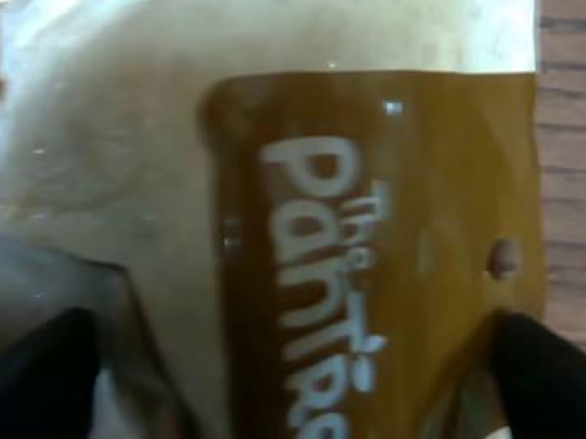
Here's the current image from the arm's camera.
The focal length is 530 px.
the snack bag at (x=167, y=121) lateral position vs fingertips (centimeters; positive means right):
-2
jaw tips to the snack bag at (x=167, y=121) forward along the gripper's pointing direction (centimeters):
1
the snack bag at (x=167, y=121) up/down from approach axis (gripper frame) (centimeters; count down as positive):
-4
